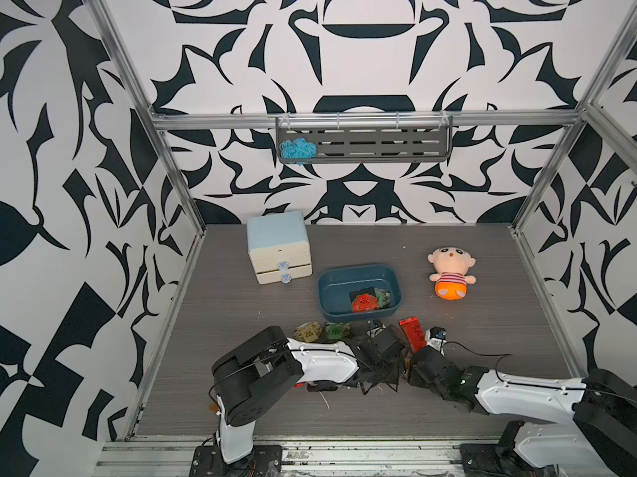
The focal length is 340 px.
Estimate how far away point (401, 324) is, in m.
0.971
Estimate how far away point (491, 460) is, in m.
0.750
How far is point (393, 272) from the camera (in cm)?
102.3
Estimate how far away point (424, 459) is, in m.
0.765
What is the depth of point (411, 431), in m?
0.801
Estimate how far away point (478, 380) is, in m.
0.626
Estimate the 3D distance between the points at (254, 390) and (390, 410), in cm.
47.0
